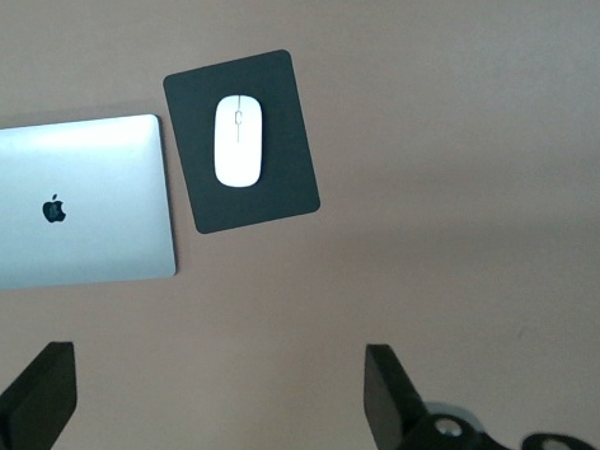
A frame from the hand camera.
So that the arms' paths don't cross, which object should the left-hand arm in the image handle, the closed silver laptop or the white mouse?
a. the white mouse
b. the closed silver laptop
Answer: b.
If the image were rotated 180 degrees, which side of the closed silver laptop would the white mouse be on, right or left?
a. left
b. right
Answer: a.
